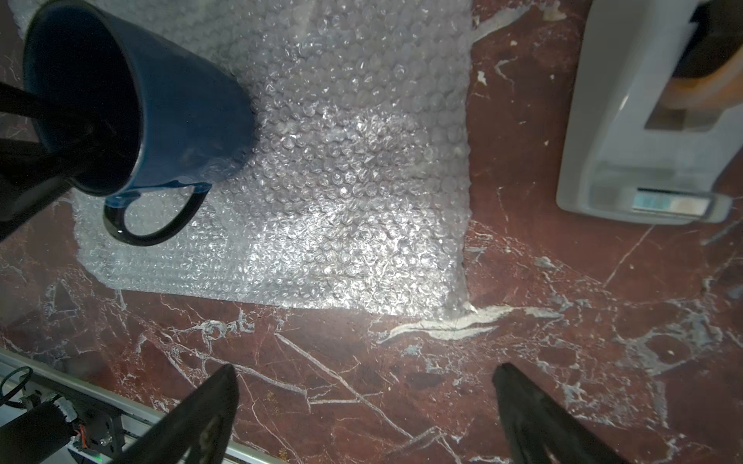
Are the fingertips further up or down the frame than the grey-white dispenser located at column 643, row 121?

down

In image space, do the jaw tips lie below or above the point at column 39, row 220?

below

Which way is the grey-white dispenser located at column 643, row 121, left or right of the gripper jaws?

right

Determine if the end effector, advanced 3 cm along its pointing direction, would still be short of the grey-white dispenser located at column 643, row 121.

yes

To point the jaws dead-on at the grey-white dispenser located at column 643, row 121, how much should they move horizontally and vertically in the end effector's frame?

12.0 cm to the right, 7.6 cm up

